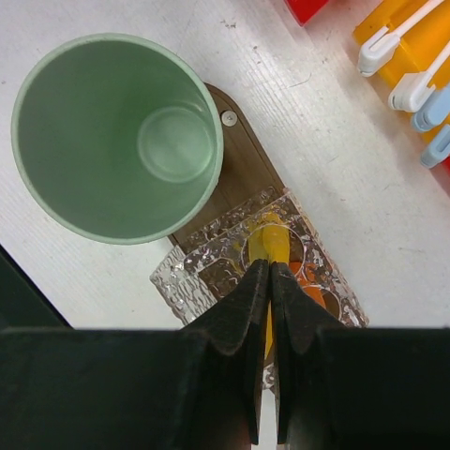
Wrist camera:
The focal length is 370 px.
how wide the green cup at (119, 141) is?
8.7 centimeters.
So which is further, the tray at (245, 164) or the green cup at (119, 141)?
The tray.
